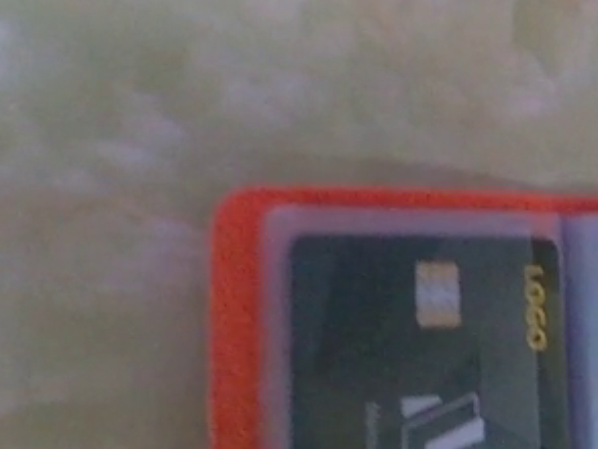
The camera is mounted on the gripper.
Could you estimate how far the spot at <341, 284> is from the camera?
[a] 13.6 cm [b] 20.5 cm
[a]

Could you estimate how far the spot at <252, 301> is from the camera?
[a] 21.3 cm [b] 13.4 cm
[b]

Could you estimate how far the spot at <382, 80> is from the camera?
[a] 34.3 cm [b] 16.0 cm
[b]

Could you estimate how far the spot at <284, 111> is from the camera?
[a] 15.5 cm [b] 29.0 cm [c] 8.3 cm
[a]

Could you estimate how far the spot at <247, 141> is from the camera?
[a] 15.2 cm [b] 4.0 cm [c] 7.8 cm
[a]

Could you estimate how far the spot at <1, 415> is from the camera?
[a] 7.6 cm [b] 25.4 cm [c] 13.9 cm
[c]

